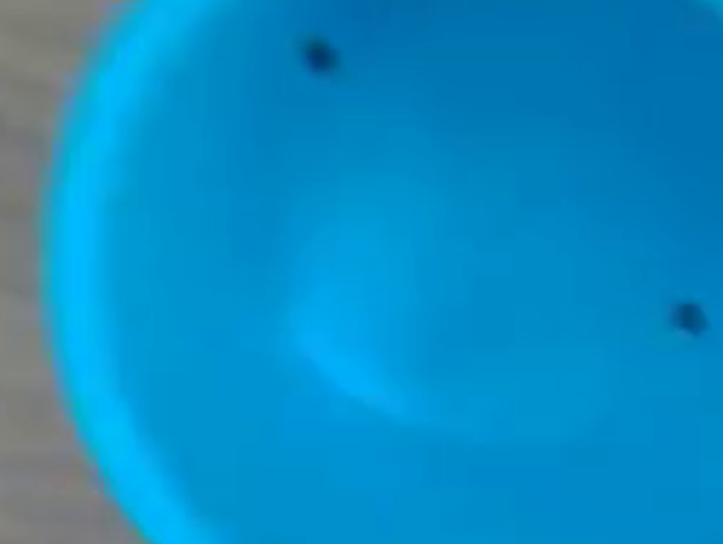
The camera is 0.266 metres above the table.
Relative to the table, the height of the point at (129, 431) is 0.071 metres.
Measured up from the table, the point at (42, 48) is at 0.000 metres.
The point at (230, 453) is 0.049 metres above the table.
